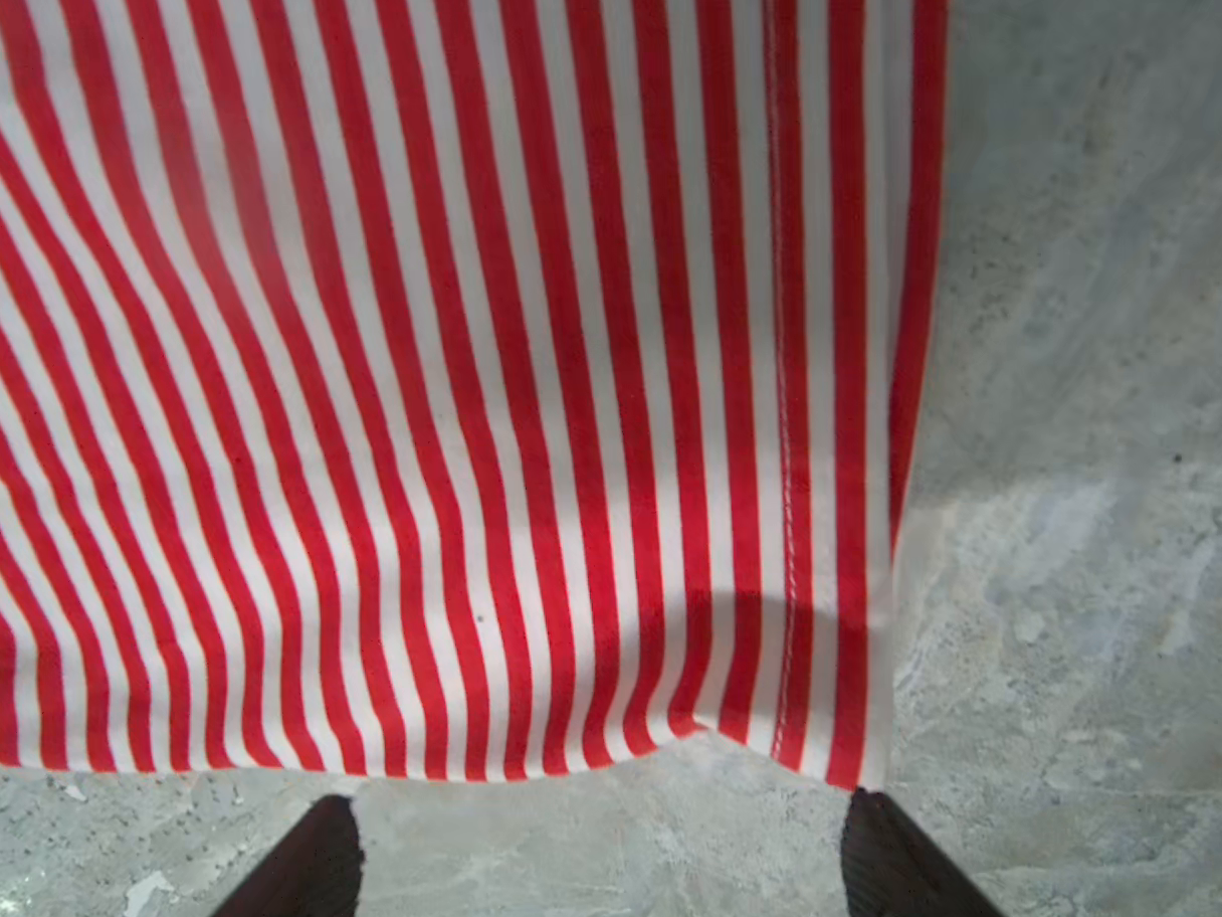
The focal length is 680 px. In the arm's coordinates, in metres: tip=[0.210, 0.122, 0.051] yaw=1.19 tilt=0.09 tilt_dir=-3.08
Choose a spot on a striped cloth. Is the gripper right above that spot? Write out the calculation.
Striped cloth: pixel (272, 276)
Going straight down, the gripper lands at: (593, 615)
Gap right in the image: about -0.056 m
Gap up in the image: about 0.065 m
Image right, in the arm's axes = (cos(yaw), sin(yaw)) = (cos(1.19), sin(1.19)) = (0.372, 0.928)
Image up, in the arm's axes = (-sin(yaw), cos(yaw)) = (-0.928, 0.372)
Move = gap right * image right + gap up * image up = -0.056 * (0.372, 0.928) + 0.065 * (-0.928, 0.372) = (-0.081, -0.028) m
Target = tip + move = (0.210, 0.122) + (-0.081, -0.028) = (0.129, 0.094) m
Distance to move = sqrt((-0.081)^2 + (-0.028)^2) = 0.086 m
Lined up (within 0.02 m)? 0.086 >= 0.02, so no
